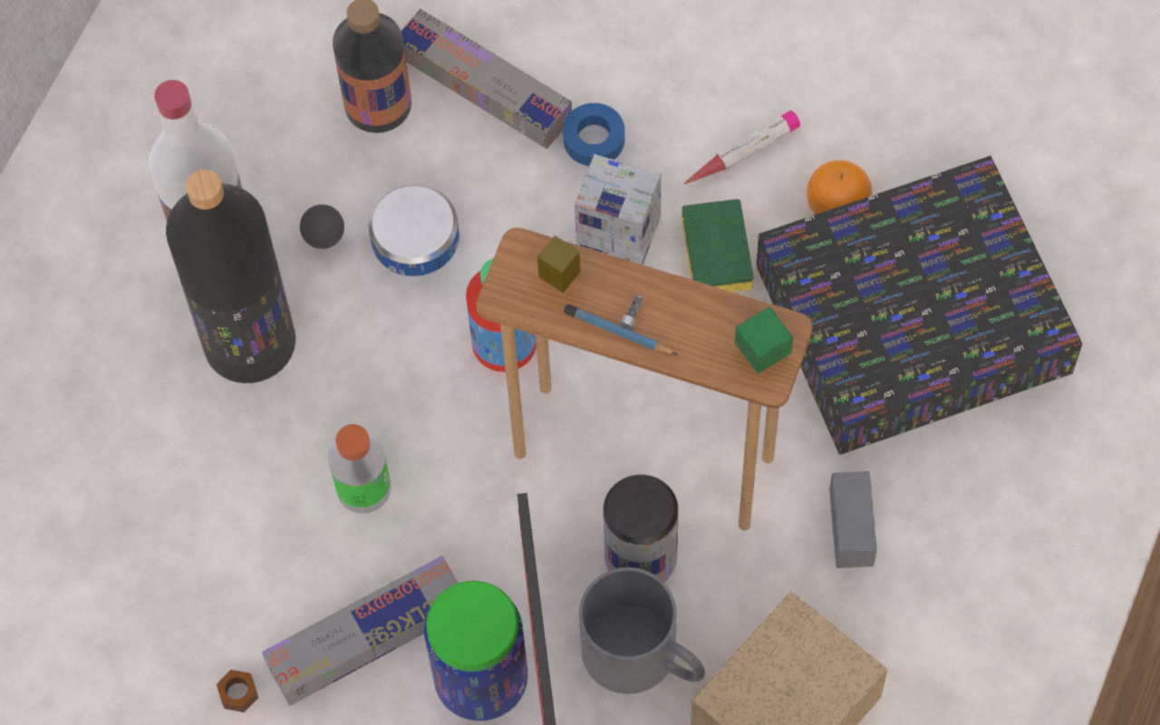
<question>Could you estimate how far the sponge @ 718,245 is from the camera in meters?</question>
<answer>2.71 m</answer>
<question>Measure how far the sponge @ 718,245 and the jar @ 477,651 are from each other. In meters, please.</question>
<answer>0.51 m</answer>
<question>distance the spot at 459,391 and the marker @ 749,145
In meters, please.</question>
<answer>0.37 m</answer>
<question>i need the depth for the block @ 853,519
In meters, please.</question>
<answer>2.57 m</answer>
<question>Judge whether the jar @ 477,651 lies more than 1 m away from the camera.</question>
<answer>Yes</answer>
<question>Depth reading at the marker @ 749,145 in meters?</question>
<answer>2.76 m</answer>
